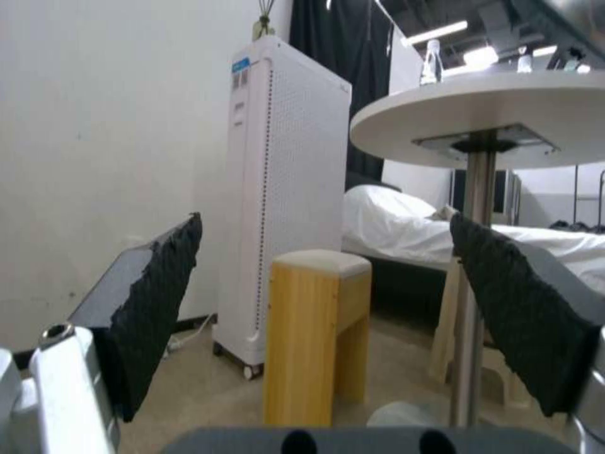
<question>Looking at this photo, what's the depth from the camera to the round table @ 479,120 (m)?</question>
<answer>0.692</answer>
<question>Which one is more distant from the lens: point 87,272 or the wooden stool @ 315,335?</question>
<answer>point 87,272</answer>
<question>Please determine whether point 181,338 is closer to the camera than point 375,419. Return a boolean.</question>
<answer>False</answer>
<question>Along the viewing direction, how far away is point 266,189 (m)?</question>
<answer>1.221</answer>
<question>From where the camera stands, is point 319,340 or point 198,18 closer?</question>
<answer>point 319,340</answer>
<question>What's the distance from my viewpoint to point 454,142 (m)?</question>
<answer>0.865</answer>
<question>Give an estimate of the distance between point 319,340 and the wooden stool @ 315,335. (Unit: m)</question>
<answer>0.017</answer>
